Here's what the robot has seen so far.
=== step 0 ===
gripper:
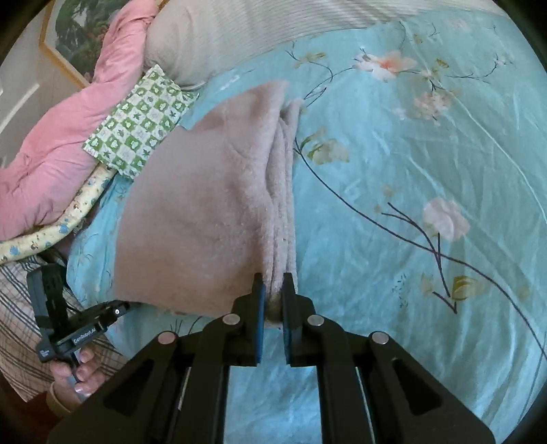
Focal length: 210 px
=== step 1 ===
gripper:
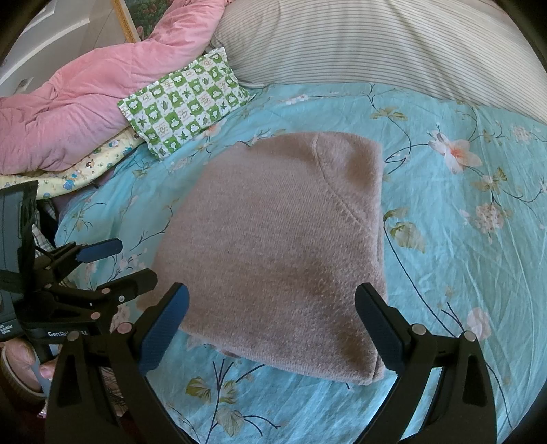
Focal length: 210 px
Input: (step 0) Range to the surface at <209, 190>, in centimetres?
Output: The surface at <209, 190> appears at a camera distance of 14.8 centimeters.
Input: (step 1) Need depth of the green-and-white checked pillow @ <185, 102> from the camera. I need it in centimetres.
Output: From the lens, the green-and-white checked pillow @ <185, 102> is about 42.8 centimeters away.
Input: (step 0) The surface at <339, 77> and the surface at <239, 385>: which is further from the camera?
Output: Of the surface at <339, 77> and the surface at <239, 385>, the more remote from the camera is the surface at <339, 77>.
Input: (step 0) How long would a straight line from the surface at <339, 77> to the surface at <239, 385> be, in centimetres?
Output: Between the surface at <339, 77> and the surface at <239, 385>, the distance is 36.6 centimeters.
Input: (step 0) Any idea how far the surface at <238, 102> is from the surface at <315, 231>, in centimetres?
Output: In the real scene, the surface at <238, 102> and the surface at <315, 231> are separated by 17.1 centimeters, point to point.
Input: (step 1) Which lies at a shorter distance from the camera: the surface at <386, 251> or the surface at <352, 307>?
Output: Comparing how far the surface at <386, 251> and the surface at <352, 307> are from the camera, the nearer is the surface at <352, 307>.
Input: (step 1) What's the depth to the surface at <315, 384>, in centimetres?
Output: The distance between the camera and the surface at <315, 384> comes out to 12.6 centimeters.
